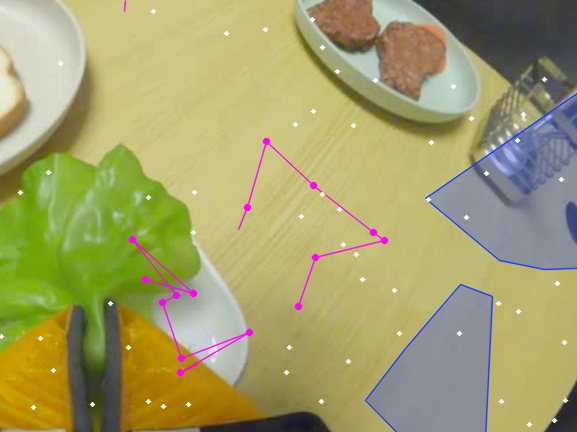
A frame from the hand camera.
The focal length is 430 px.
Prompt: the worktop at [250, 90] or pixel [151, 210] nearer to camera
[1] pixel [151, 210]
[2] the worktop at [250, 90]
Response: [1] pixel [151, 210]

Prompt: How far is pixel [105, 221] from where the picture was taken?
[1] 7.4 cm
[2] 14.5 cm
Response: [2] 14.5 cm

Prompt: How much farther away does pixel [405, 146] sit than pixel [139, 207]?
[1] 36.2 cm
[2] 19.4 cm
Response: [2] 19.4 cm

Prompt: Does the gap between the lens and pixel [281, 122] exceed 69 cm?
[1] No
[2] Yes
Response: [1] No

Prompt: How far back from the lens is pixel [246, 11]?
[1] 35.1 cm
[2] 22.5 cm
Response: [1] 35.1 cm

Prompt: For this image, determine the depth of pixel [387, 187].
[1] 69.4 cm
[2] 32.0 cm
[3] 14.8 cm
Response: [2] 32.0 cm

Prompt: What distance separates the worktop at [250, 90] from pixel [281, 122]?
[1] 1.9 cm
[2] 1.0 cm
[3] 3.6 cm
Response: [3] 3.6 cm

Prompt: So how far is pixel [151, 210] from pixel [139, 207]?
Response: 0.5 cm

